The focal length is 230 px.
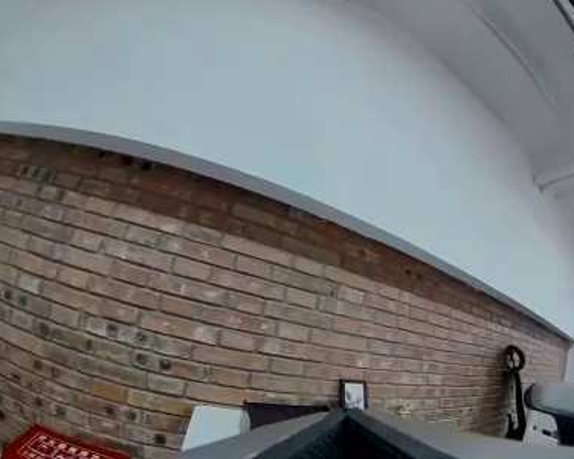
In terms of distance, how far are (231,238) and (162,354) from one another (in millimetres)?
408

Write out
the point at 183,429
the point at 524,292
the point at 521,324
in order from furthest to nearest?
the point at 521,324 > the point at 524,292 > the point at 183,429

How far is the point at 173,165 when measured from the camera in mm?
732

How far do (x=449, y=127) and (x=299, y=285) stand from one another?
125.1cm

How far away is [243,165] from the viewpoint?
27.24 inches

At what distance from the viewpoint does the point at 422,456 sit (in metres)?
0.038

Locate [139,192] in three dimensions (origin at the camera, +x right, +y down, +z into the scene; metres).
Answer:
(-0.478, -0.135, 0.737)

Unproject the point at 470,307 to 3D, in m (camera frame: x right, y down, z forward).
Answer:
(0.989, 0.381, 0.941)

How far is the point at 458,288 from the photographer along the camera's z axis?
953 mm

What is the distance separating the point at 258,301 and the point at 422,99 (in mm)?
1331

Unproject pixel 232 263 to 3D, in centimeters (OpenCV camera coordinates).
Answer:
(-17.2, 10.2, 73.3)

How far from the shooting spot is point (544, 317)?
3.236 ft

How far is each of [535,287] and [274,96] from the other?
1.982 metres

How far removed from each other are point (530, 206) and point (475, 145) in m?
0.862

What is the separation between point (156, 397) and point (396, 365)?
0.863m

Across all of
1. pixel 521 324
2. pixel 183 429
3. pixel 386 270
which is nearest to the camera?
pixel 183 429

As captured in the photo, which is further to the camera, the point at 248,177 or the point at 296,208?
the point at 296,208

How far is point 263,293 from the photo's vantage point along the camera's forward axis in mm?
721

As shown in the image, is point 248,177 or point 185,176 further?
point 185,176

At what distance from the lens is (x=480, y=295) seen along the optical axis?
38.93 inches

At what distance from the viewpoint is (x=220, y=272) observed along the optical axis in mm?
714

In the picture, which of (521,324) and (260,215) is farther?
(521,324)

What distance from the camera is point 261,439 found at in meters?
0.063
